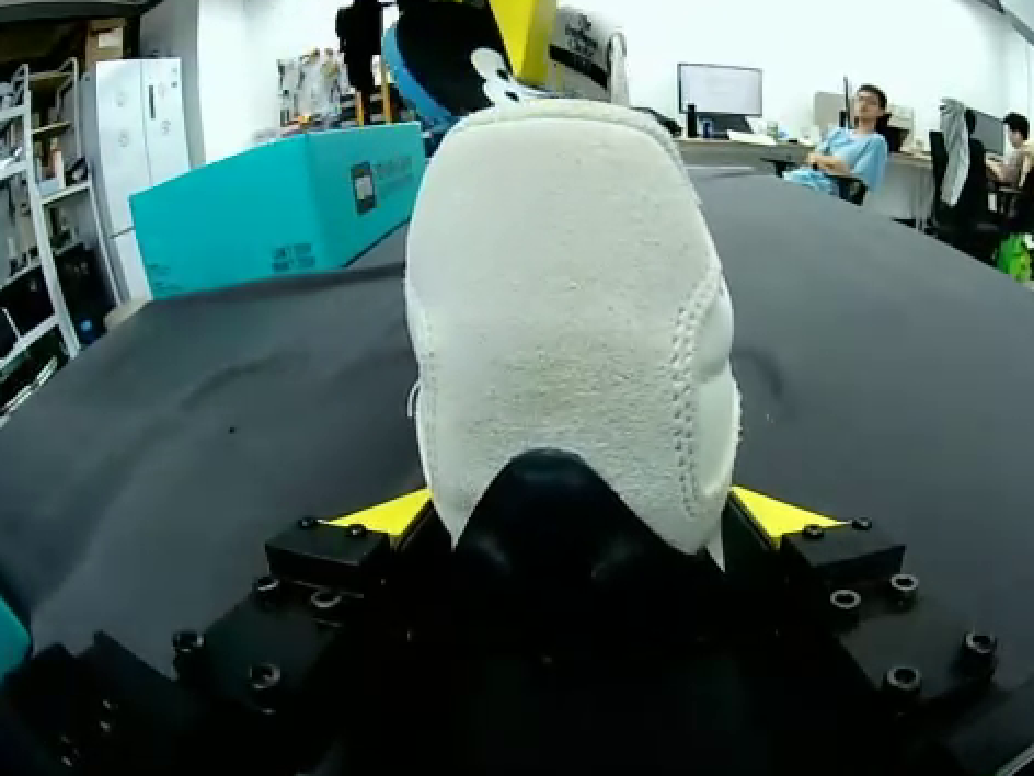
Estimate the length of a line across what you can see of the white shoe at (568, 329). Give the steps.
Physical size: about 5.6 cm
Opposite edges: (413, 341), (732, 317)
Apparent size = sqrt((732 - 413)^2 + (341 - 317)^2) = 320 px
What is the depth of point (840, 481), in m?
0.142
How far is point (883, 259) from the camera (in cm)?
36.7
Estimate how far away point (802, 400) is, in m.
0.189
